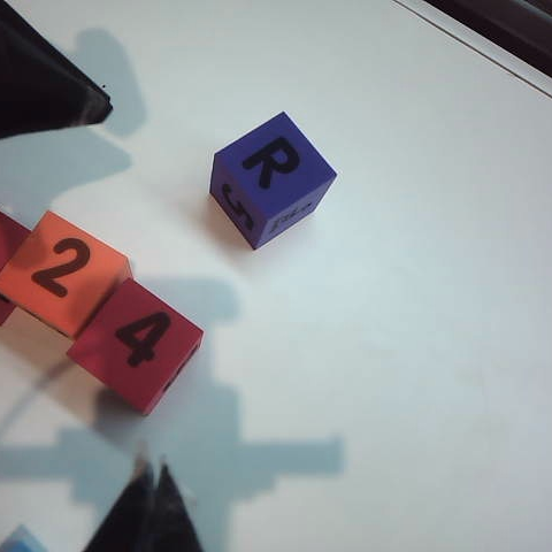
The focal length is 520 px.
Input: From this view, does the orange block at (62, 273) appear narrower than 3.9cm?
Output: Nope
Input: Tell me which way the orange block at (62, 273) should move sideways to be centred in the frame.
Output: Right
